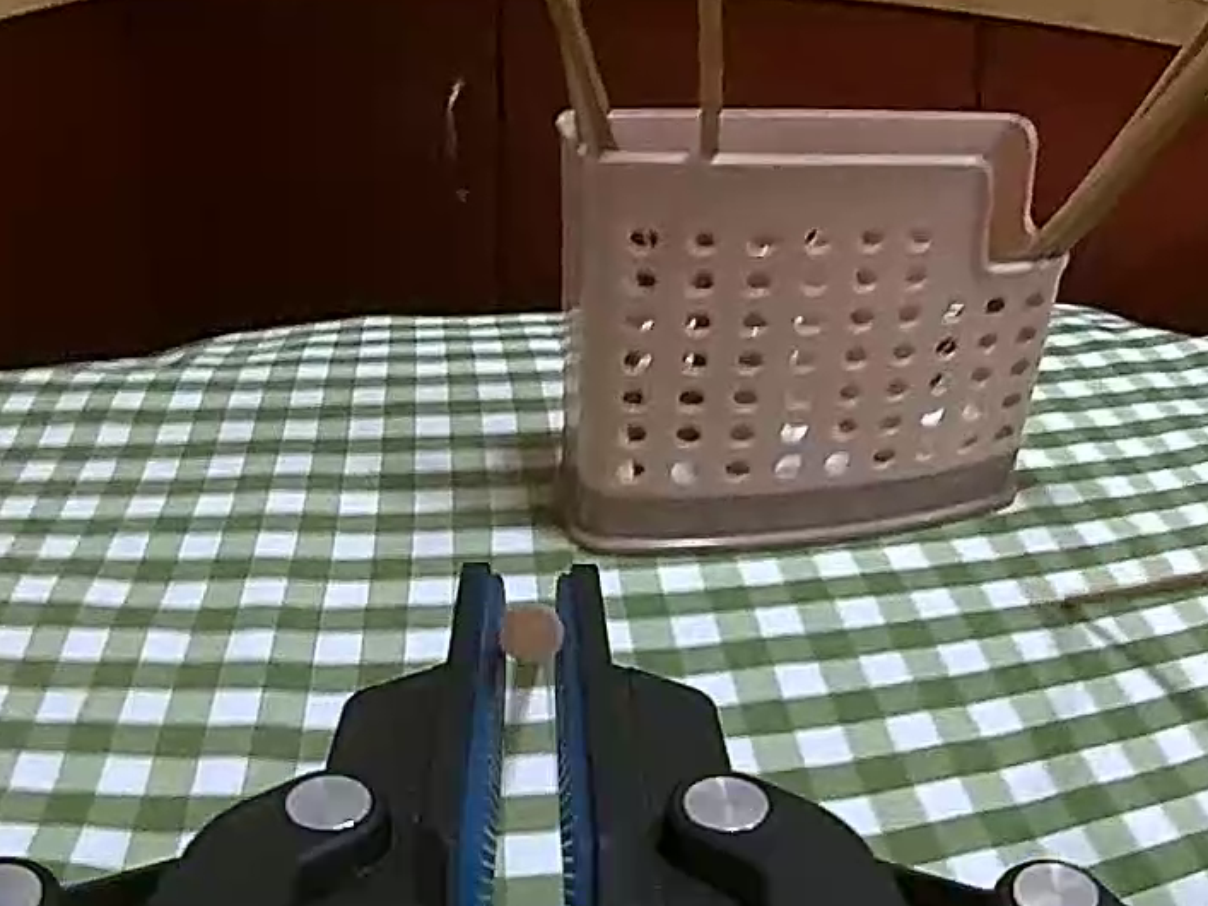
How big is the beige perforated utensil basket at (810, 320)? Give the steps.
Real size ≈ 15.7 cm
Edges: (811, 111), (811, 539)
Size in the image = 539 - 111 = 428 px
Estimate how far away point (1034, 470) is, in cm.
41.4
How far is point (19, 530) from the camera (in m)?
0.375
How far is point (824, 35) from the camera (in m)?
0.714
